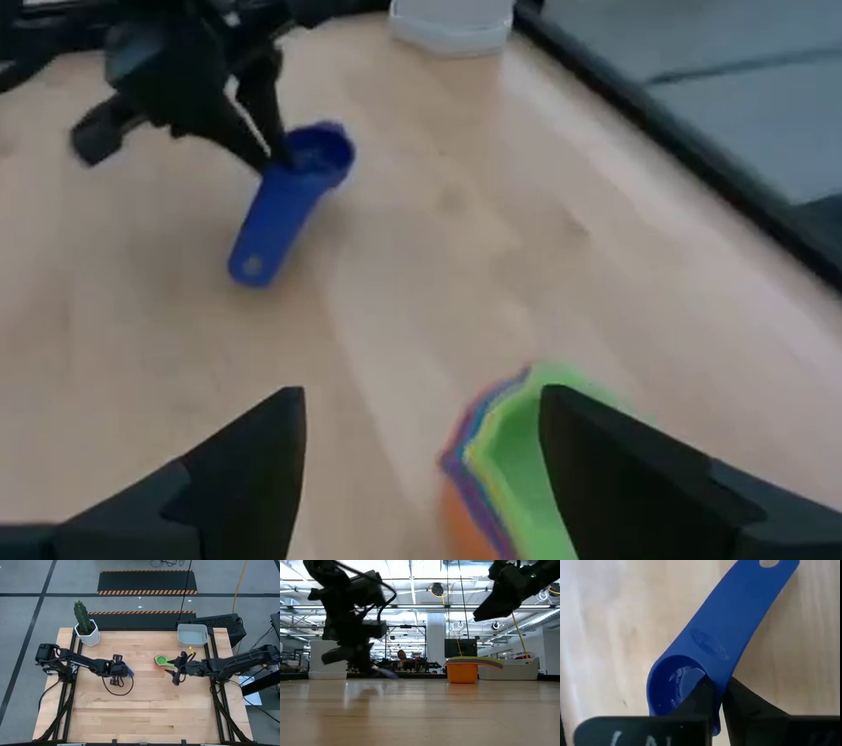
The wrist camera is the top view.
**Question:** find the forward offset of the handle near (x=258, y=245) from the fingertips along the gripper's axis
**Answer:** 22.6 cm

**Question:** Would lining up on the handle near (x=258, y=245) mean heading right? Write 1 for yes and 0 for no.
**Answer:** 0

